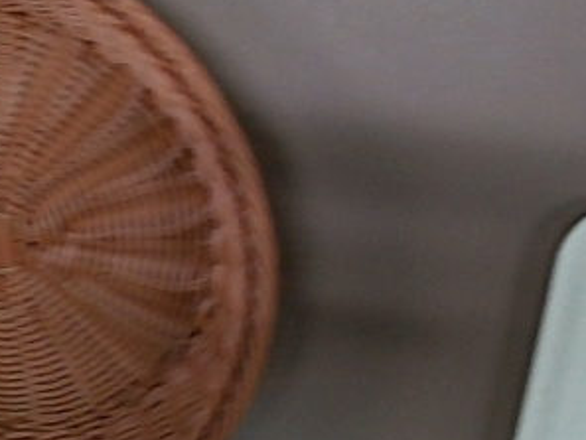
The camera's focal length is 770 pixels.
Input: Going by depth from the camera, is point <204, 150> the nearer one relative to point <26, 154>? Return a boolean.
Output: True
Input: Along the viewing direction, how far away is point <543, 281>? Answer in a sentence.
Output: Point <543, 281> has a depth from the camera of 0.368 m.
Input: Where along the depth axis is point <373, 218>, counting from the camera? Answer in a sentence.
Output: The range from the camera to point <373, 218> is 0.372 m.
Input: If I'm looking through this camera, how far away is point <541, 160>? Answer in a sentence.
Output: The distance between the lens and point <541, 160> is 0.355 m.
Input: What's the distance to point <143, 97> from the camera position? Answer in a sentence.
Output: The depth of point <143, 97> is 0.359 m.
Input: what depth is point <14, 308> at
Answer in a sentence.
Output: The photo places point <14, 308> at a depth of 0.395 m.
